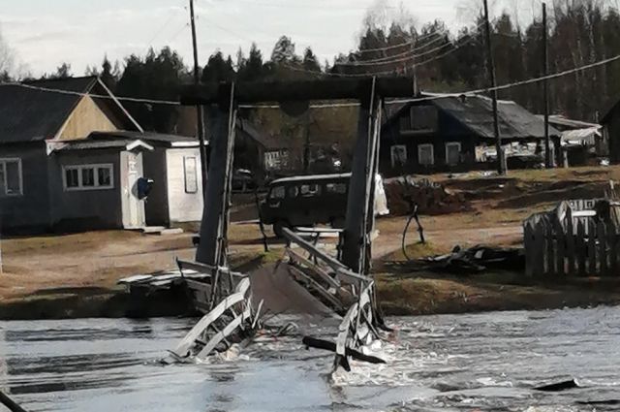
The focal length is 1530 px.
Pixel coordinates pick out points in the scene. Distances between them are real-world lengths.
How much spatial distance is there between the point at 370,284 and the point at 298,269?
4518 mm

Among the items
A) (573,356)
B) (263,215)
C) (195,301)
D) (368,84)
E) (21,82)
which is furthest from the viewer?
(21,82)

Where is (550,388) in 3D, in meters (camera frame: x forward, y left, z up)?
(18.12, -2.86, -2.16)

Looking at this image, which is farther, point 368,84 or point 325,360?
point 368,84

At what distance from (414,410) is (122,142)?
1619 inches

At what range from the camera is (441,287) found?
110ft

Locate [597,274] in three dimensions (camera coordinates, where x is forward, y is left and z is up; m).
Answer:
(33.50, -6.30, -1.51)

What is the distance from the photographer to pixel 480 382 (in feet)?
63.1

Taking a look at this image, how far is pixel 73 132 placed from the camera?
5812cm

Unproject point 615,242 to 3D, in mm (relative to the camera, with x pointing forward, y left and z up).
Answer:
(33125, -6630, -799)

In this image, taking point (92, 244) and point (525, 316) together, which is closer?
point (525, 316)

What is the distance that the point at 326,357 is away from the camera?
76.2 ft

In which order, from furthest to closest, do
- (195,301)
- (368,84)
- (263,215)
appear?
1. (263,215)
2. (195,301)
3. (368,84)

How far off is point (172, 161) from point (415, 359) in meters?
38.4

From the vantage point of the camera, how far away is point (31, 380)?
72.2 feet

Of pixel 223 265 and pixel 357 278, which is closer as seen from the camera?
pixel 357 278

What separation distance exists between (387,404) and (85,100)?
4330cm

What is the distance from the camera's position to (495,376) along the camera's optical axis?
65.4 feet

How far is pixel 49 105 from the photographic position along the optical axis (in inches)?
2317

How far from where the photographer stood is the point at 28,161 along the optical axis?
56844mm

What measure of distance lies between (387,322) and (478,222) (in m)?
26.4

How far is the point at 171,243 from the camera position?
51.2 m

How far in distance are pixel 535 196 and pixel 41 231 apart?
21292 mm
